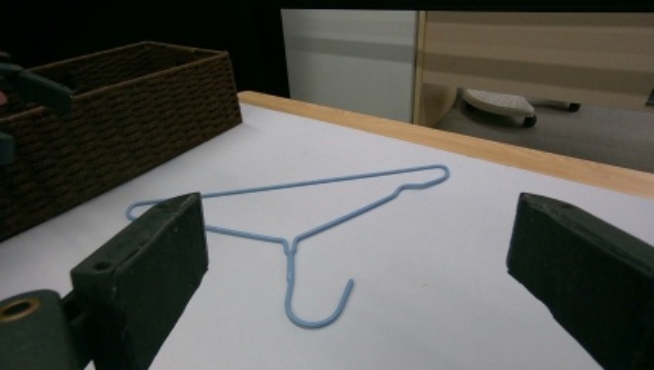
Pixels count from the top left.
In this image, the depth of pixel column 54, row 107 is roughly 0.31 m.
The distance between the lens and pixel column 296, row 165 is 0.46 m.
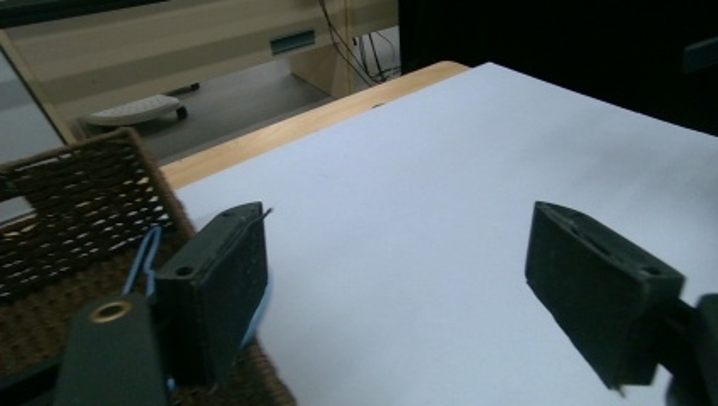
In this image, the depth of the white table @ column 441, row 195 is roughly 0.42 m.
The distance between the lens and pixel column 210, row 27 is 1.33 m.
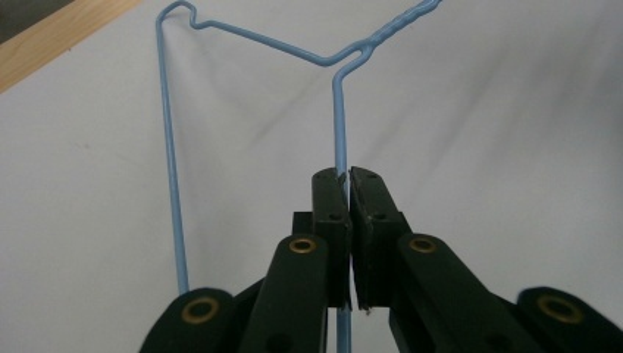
In this image, the depth of pixel column 600, row 56 is roughly 0.24 m.
The distance between the lens and pixel column 90, row 208 is 0.20 m.
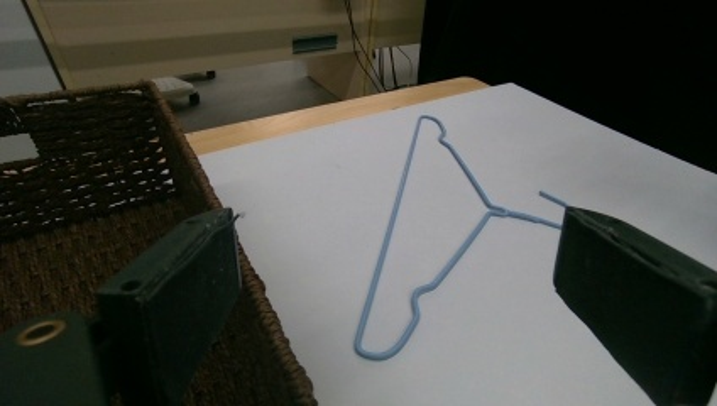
In this image, the depth of pixel column 476, row 88 is roughly 0.70 m.
The distance between the lens and pixel column 273, row 295 is 0.29 m.
